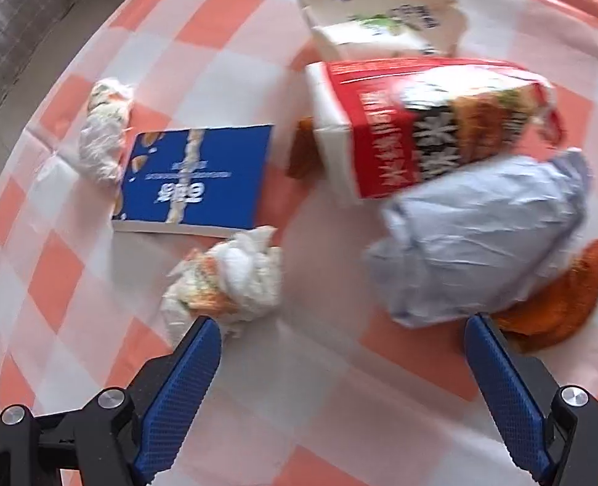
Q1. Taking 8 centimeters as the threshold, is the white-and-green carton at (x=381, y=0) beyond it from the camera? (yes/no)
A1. Yes

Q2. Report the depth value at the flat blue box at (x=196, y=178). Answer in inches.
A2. Approx. 7.2 inches

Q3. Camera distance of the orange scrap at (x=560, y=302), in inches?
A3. Approx. 4.7 inches

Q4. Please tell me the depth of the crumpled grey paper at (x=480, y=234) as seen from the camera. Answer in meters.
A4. Approx. 0.114 meters

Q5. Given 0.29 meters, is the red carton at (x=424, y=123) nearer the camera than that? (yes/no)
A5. Yes

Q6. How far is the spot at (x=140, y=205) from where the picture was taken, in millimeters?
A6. Approx. 190 millimeters

